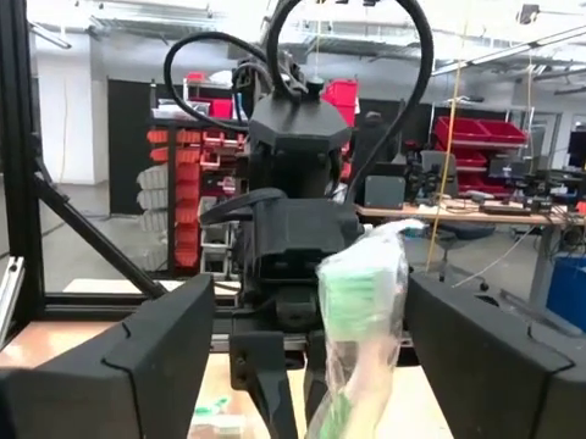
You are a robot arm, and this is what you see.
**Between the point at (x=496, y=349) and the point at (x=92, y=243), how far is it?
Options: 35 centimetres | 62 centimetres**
62 centimetres

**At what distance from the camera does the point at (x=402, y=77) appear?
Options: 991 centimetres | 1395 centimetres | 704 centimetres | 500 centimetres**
500 centimetres

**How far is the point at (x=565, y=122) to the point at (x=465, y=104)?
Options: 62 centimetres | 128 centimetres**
128 centimetres

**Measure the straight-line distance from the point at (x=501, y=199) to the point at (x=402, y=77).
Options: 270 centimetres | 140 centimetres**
270 centimetres

